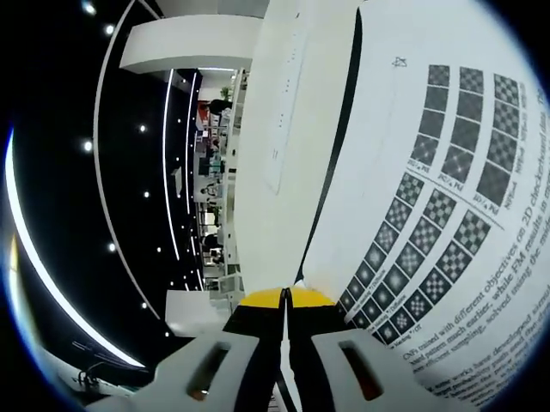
From where this photo was taken, how far away is pixel [364, 225], in inches?
roughly 2.9 inches
What's the spatial distance between pixel [254, 299] and pixel [317, 268], in inches?
roughly 1.8 inches
What's the camera's distance to pixel [352, 231], in inches?
roughly 3.2 inches
How much farther from the camera is pixel [160, 115] than pixel [317, 268], in inches?
roughly 131.1 inches
which is deeper pixel [436, 206] or pixel [228, 221]
pixel [228, 221]
How far away does pixel [254, 299] sit from the point where this was shot, in inches?
roughly 3.4 inches
